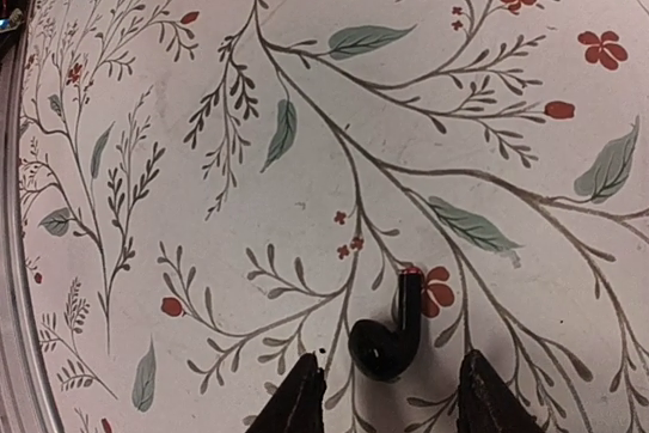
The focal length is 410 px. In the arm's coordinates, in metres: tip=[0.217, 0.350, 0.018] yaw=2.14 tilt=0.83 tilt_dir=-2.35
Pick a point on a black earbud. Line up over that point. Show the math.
Black earbud: at (389, 340)
Going straight down, the gripper lands at: (396, 365)
Offset right in the image ≈ -0.002 m
Offset up in the image ≈ 0.007 m
Image right, in the arm's axes = (cos(yaw), sin(yaw)) = (cos(2.14), sin(2.14)) = (-0.539, 0.842)
Image up, in the arm's axes = (-sin(yaw), cos(yaw)) = (-0.842, -0.539)
Move = offset right × image right + offset up × image up = -0.002 × (-0.539, 0.842) + 0.007 × (-0.842, -0.539) = (-0.005, -0.005) m
Goal = tip + move = (0.217, 0.350) + (-0.005, -0.005) = (0.212, 0.345) m
Length of the move = √((-0.005)² + (-0.005)²) = 0.007 m
Lined up to begin with (within 0.02 m)? 0.007 < 0.02, so yes
